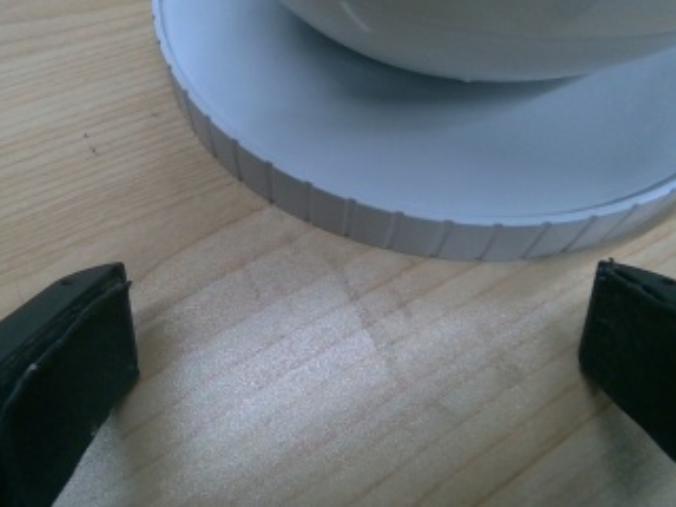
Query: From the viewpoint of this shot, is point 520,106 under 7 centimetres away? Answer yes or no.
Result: No.
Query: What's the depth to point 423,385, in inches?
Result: About 4.9 inches.
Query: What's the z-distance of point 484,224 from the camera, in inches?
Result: About 5.1 inches.
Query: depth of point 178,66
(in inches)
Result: About 5.6 inches.
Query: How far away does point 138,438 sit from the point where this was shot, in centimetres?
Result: About 11.3 centimetres.
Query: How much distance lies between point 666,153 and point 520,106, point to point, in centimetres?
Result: About 4.6 centimetres.
